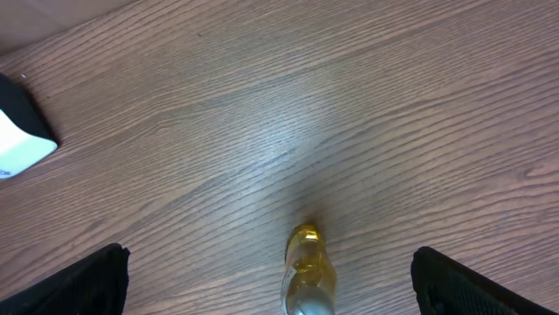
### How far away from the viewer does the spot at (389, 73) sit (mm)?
about 342 millimetres

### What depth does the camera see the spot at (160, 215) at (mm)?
about 354 millimetres

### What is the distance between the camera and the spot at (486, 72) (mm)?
about 334 millimetres

